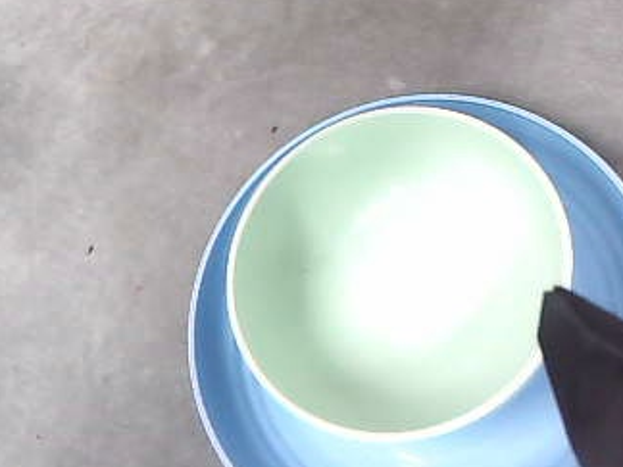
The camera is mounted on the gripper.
Question: On which side of the bowl at (400, 270) does the gripper appear in the picture, right or left?
Answer: left

Question: If the gripper moves 30cm straight forward, do its fingertips overshoot the position level with the bowl at (400, 270)? (yes/no)
Answer: yes

